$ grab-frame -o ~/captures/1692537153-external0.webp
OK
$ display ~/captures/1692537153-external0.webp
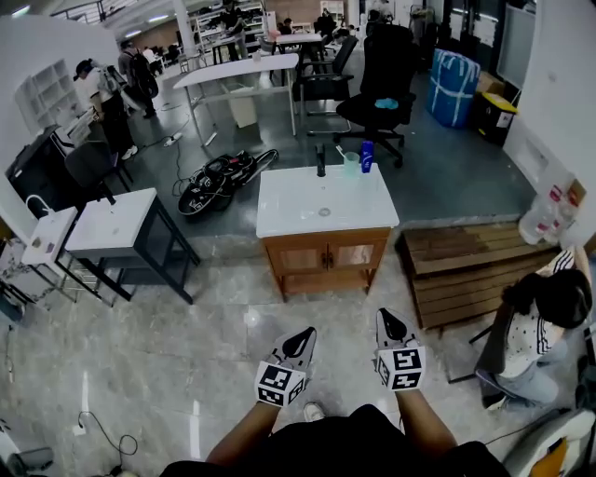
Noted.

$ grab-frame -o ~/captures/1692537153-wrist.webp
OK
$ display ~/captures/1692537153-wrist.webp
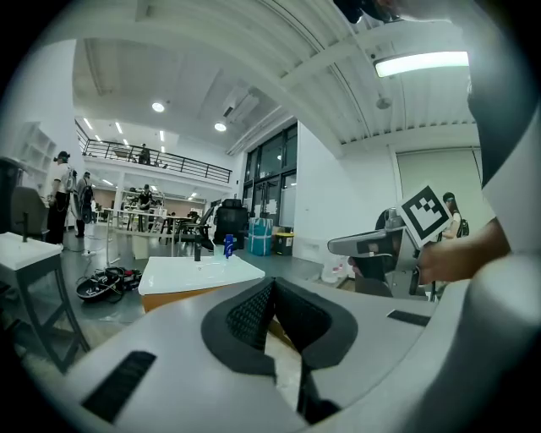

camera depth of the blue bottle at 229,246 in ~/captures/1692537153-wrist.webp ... 0.9 m
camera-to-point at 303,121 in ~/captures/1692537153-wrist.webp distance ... 1.6 m
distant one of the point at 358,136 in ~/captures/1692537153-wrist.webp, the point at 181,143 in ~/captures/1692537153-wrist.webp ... the point at 181,143 in ~/captures/1692537153-wrist.webp
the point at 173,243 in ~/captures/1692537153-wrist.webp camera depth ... 1.6 m
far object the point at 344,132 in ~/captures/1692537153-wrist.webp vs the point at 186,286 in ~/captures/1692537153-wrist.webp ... the point at 344,132 in ~/captures/1692537153-wrist.webp
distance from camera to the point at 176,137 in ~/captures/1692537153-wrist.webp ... 4.6 m
